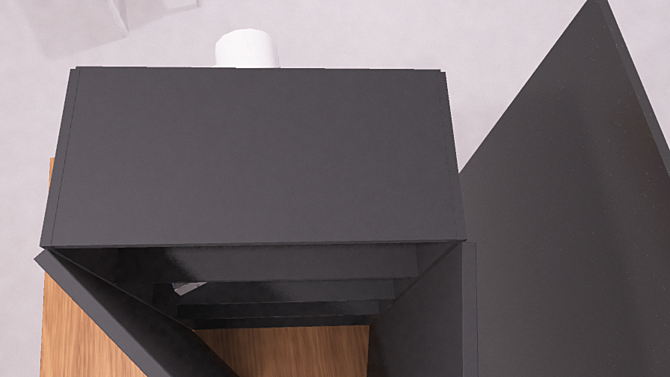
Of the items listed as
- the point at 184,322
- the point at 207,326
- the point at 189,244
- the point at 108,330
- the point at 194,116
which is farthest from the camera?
the point at 207,326

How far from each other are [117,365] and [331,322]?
0.463 metres

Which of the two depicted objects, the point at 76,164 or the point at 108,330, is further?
the point at 76,164

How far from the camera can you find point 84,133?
20.41 inches

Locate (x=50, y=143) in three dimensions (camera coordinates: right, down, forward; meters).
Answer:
(-1.221, -0.191, 2.227)

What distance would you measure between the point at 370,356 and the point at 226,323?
1.051ft

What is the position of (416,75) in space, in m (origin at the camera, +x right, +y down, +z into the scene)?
(0.090, -0.123, 0.569)

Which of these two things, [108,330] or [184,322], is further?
[184,322]

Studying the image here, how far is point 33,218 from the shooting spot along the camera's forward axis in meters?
2.106

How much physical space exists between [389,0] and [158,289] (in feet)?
7.216

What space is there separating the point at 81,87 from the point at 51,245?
0.169 meters

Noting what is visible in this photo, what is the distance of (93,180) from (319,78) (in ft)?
0.821

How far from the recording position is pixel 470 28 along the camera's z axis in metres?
2.598

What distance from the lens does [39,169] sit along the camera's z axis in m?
2.183

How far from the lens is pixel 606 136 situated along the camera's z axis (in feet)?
3.306

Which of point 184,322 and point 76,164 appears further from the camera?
point 184,322

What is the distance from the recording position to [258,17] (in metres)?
2.537

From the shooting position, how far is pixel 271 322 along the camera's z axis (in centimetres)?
114.6

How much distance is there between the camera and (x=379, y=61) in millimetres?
2490

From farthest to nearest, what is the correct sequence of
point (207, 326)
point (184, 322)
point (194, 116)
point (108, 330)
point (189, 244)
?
point (207, 326), point (184, 322), point (194, 116), point (189, 244), point (108, 330)

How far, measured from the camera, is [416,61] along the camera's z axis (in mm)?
2503

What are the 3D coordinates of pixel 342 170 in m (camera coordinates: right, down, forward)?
(0.007, -0.018, 0.522)

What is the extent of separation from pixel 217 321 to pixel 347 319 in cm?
28.5
